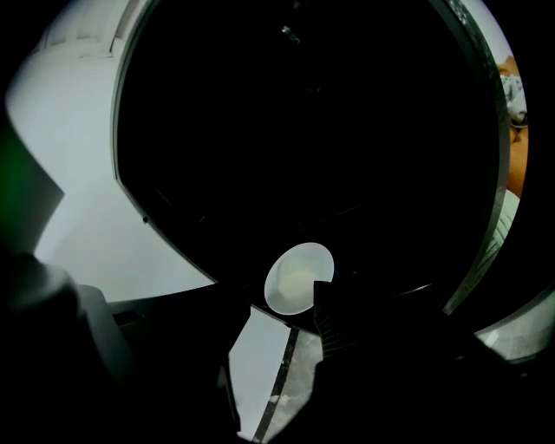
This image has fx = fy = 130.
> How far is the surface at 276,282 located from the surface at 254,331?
45.3 cm or so.
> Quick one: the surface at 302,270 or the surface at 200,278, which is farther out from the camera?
The surface at 200,278 is the farther one.
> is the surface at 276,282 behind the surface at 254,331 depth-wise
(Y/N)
N.
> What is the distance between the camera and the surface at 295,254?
Close to 24.3 cm.
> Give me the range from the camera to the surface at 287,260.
24.6 cm.
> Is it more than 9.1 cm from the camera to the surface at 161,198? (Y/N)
Y.
